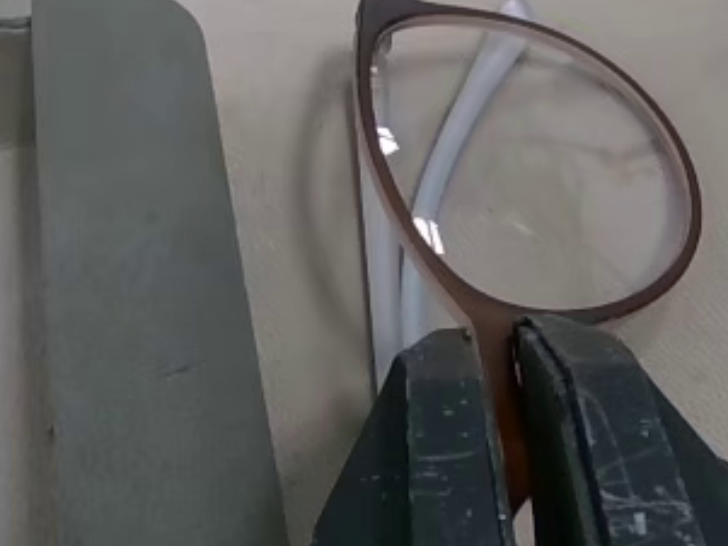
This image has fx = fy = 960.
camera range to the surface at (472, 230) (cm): 14
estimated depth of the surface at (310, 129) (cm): 15
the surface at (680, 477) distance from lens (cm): 7
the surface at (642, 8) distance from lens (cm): 15
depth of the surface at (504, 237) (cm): 14
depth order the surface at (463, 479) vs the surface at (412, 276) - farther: surface at (412, 276)
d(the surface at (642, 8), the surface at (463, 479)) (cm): 11
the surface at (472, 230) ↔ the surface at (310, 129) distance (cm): 3
